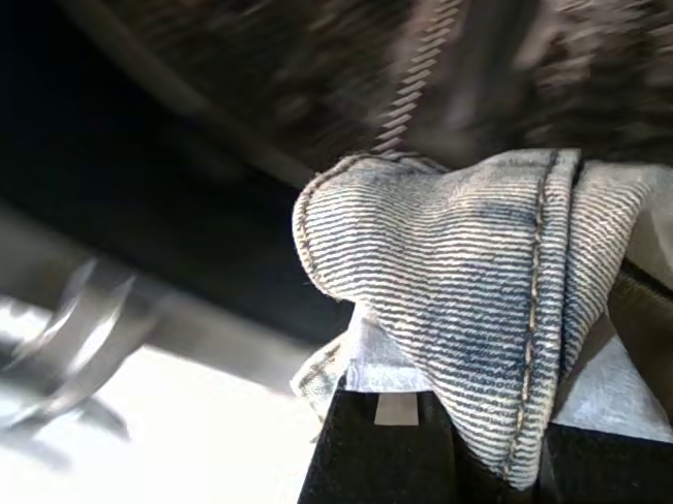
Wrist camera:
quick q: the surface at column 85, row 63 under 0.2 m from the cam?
No.
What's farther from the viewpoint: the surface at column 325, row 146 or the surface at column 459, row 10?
It would be the surface at column 459, row 10.
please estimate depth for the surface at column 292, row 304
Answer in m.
Maybe 0.401 m.
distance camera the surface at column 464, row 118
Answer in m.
The camera is 0.548 m from the surface at column 464, row 118.
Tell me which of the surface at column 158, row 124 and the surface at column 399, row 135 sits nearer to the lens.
The surface at column 158, row 124 is the nearer one.
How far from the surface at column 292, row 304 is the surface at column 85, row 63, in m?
Straight line: 0.174 m.
